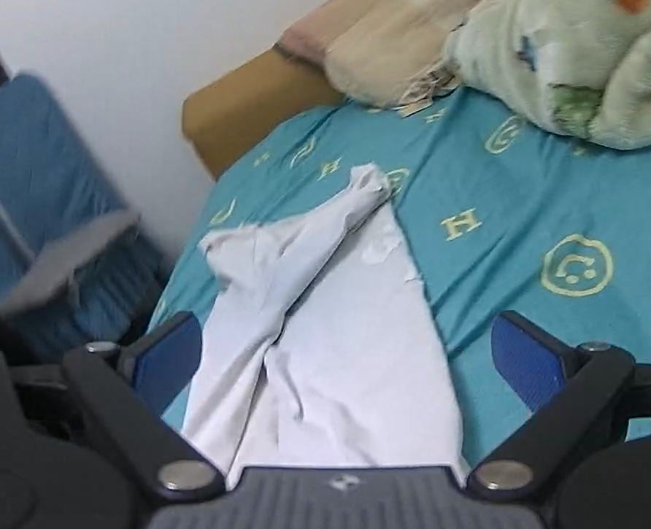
range point (443,184) to point (357,452) (meters) ... 0.405
Euclidean point (476,452)–point (208,173) (meters) ... 1.274
depth to point (208,173) (meters) ... 1.483
distance between point (418,239) and point (484,246) (meters) ... 0.093
farther from camera (point (443,184) vs point (357,452)) ... point (443,184)
point (484,246) depth (from camera) (meters) ... 0.523
point (628,395) depth value (meters) ... 0.081
